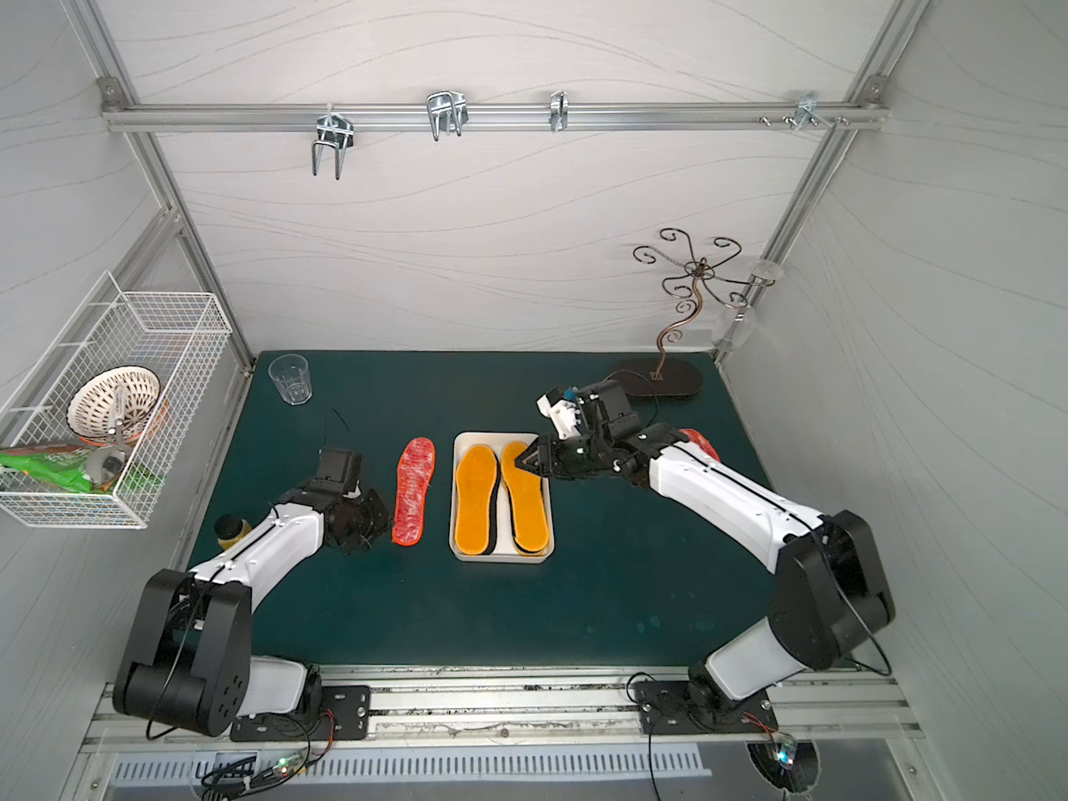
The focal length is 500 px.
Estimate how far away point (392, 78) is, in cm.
80.6
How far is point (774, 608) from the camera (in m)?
0.483
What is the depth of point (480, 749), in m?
0.727
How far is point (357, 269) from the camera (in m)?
1.079
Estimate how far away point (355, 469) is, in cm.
75.8
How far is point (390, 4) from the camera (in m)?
0.737
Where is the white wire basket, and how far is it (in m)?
(95, 431), 0.658 m
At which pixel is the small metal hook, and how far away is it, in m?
(558, 121), 0.800 m
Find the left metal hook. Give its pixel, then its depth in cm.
(334, 130), 80.3 cm
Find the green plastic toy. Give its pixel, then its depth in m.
(71, 467), 0.558 m
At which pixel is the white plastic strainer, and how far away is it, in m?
(110, 403), 0.681 m
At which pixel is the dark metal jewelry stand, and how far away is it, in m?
(655, 378), 1.181 m
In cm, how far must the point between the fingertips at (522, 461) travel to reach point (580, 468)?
13.2
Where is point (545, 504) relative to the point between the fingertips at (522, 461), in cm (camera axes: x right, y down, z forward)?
5.4, 9.2, 8.8
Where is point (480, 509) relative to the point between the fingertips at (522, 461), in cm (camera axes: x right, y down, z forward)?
-6.9, 10.1, 9.4
